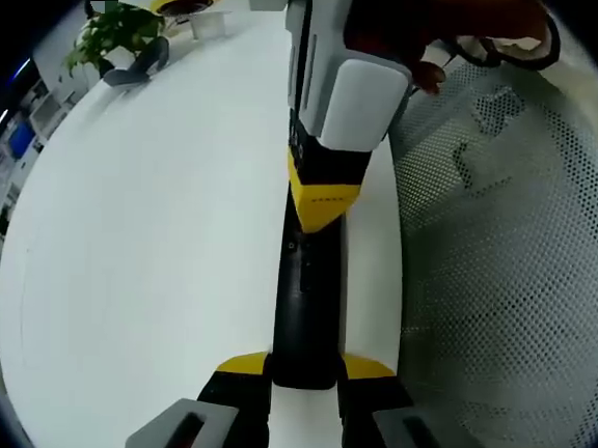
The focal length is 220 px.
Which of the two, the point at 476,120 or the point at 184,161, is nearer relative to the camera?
the point at 476,120

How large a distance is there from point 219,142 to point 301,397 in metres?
0.224

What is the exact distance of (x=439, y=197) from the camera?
0.144 metres

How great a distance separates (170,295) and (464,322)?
0.205 m

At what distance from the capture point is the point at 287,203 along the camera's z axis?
0.158 metres

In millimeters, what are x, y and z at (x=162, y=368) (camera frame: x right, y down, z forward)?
(-102, 102, 111)

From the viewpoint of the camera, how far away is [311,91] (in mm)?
56

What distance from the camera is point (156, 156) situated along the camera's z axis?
19.7 centimetres

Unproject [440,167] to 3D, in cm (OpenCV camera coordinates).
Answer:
(11.3, -4.8, 14.7)

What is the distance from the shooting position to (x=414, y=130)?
175mm

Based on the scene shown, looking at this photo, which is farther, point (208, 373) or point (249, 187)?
point (249, 187)

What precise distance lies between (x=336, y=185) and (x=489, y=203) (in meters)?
0.107

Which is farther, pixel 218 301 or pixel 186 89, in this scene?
pixel 186 89

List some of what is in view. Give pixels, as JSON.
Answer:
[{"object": "potted plant", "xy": [114, 30]}]

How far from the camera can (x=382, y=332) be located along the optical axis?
12.3cm

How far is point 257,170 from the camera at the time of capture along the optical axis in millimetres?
178

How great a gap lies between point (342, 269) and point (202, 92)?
0.290m

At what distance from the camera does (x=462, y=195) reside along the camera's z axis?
0.410ft
